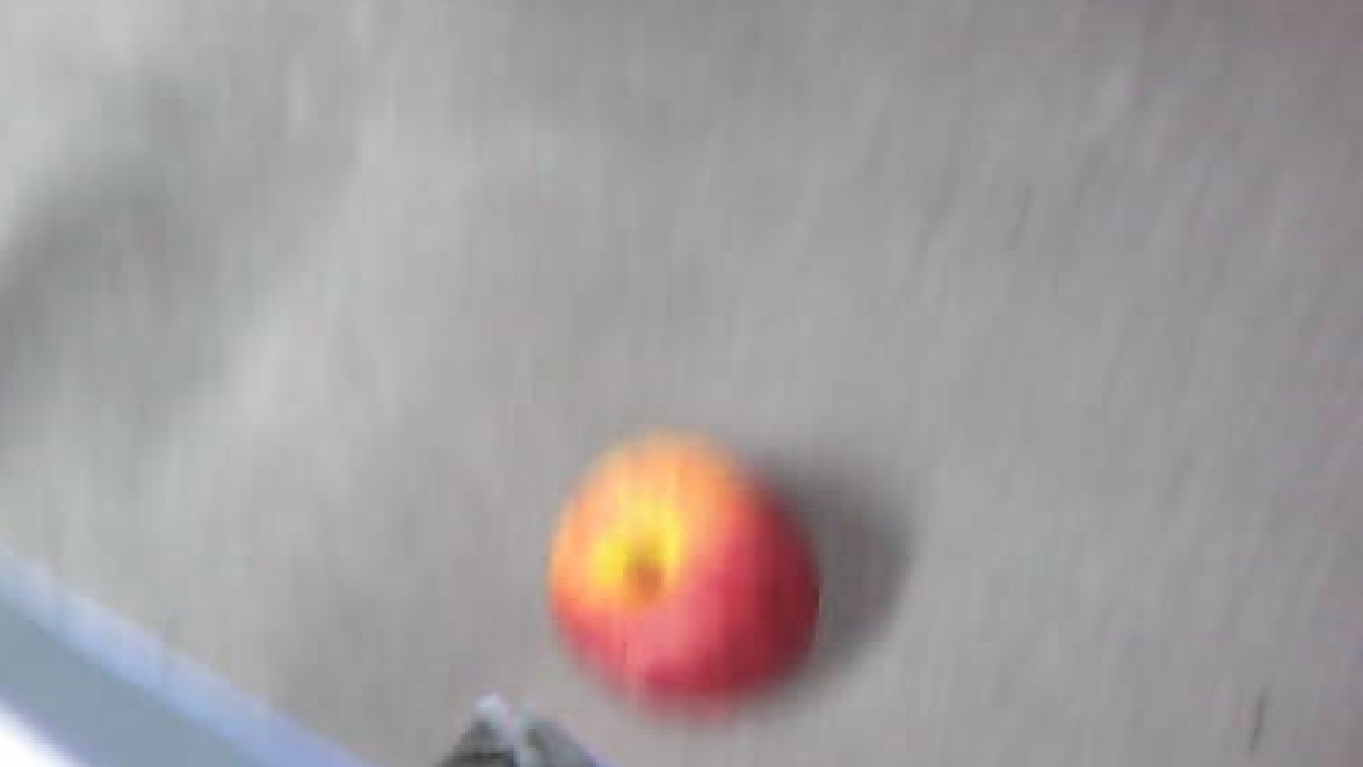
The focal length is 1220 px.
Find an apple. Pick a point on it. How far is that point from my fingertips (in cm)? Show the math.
Where the fingertips would meet: pixel (512, 744), depth ≈ 13.4 cm
Apple: pixel (684, 580), depth ≈ 31.2 cm
Ahead = object depth − fingertip depth = 31.2 − 13.4 = 17.8 cm
Right of the fingertips ≈ 4.3 cm
Down from the fingertips ≈ -0.7 cm
Straight-line distance = √(ahead² + right² + down²) = √(17.8² + 4.3² + (-0.7)²) = 18.3 cm
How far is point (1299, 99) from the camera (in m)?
0.356
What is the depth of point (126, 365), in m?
0.529
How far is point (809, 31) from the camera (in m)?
0.440
